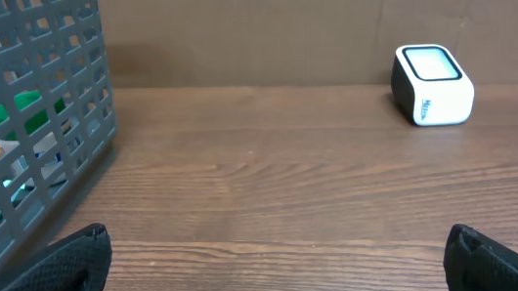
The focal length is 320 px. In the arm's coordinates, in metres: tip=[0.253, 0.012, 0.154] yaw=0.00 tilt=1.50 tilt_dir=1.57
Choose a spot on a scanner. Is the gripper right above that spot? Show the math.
Scanner: pixel (432, 85)
Where the gripper would land: below the picture
Offset right in the picture ≈ 0.226 m
Offset up in the picture ≈ 0.353 m
Picture right, in the arm's axes = (cos(yaw), sin(yaw)) = (cos(0.00), sin(0.00)) = (1.000, 0.000)
Picture up, in the arm's axes = (-sin(yaw), cos(yaw)) = (0.000, 1.000)
Move = offset right * picture right + offset up * picture up = 0.226 * (1.000, 0.000) + 0.353 * (0.000, 1.000) = (0.226, 0.353) m
Target = tip + move = (0.253, 0.012) + (0.226, 0.353) = (0.479, 0.365) m
Length of the move = sqrt(0.226^2 + 0.353^2) = 0.419 m
Lined up (within 0.02 m)? 0.419 >= 0.02, so no
